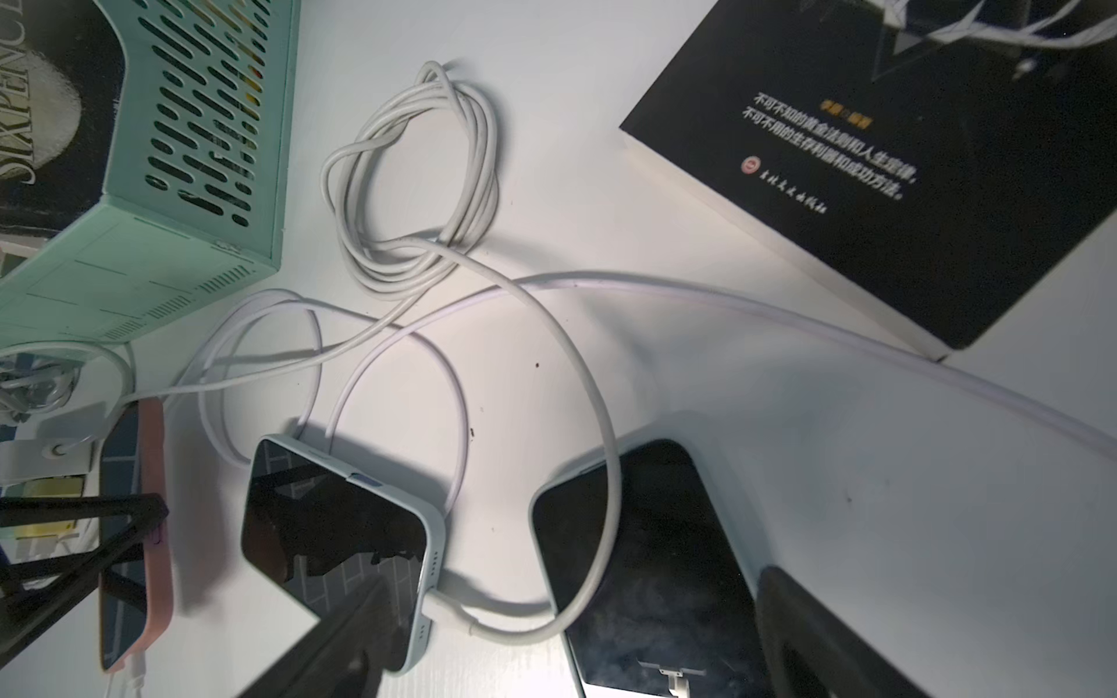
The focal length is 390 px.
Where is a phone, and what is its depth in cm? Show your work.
Pixel: (331, 529)
Endpoints: (311, 610), (374, 479)
Apparent span = √((374 - 311)² + (610 - 479)²) = 145 px
Real span ≈ 7.2 cm
Depth = focal length × real span / apparent span = 390 × 7.2 / 145 = 19.4 cm
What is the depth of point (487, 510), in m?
0.184
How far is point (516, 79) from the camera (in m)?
0.228
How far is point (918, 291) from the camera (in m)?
0.122
